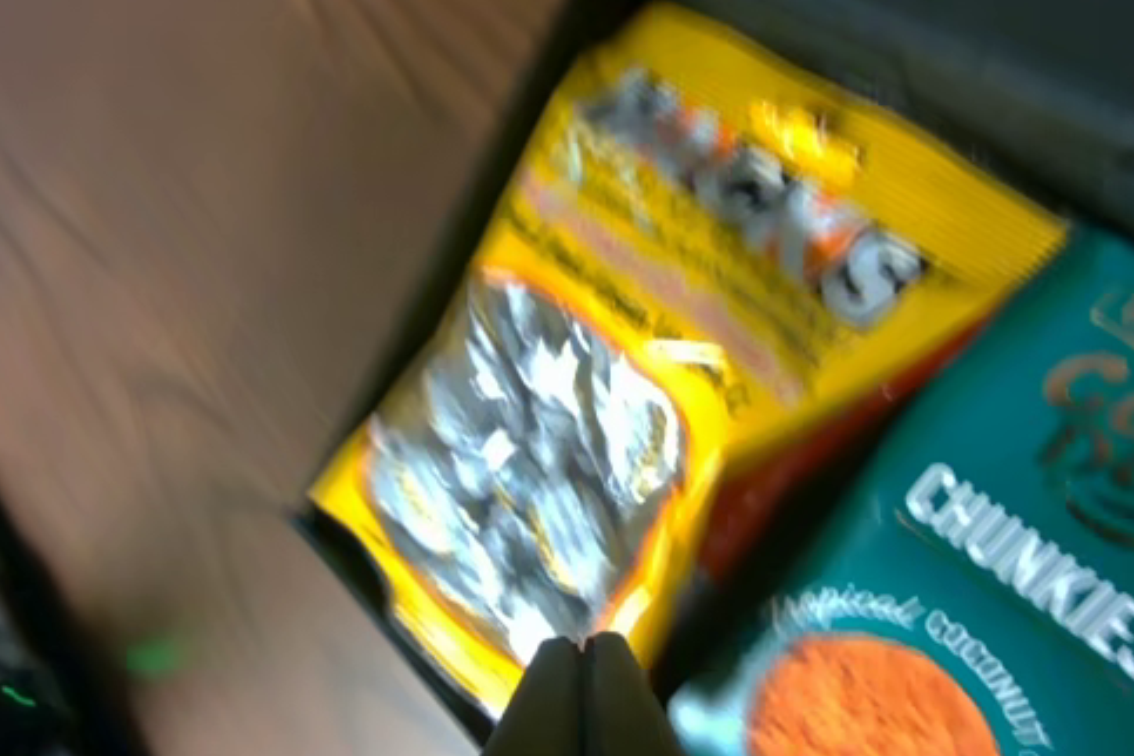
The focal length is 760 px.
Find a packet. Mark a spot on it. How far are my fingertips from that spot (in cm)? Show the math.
Where the fingertips would meet: at (568, 692), depth ≈ 9.5 cm
Packet: at (747, 247), depth ≈ 15.1 cm
Ahead = object depth - fingertip depth = 15.1 - 9.5 = 5.6 cm
Right of the fingertips ≈ 3.5 cm
Down from the fingertips ≈ -6.8 cm
Distance = √(ahead² + right² + down²) = √(5.6² + 3.5² + (-6.8)²) = 9.5 cm
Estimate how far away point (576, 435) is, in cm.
16.2
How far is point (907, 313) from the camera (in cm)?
14.1
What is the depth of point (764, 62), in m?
0.165
